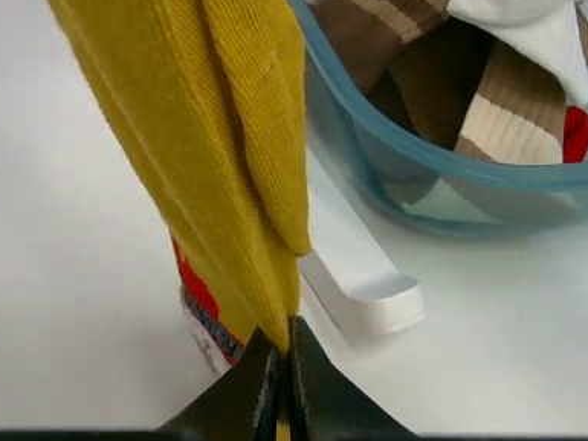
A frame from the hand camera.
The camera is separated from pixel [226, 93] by 0.09m.
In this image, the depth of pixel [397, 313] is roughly 0.23m.
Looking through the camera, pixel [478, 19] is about 0.25m away.
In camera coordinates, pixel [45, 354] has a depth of 0.22m.
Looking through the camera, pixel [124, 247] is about 0.25m away.
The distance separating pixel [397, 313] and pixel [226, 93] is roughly 0.15m.
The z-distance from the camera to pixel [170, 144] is 0.09m.
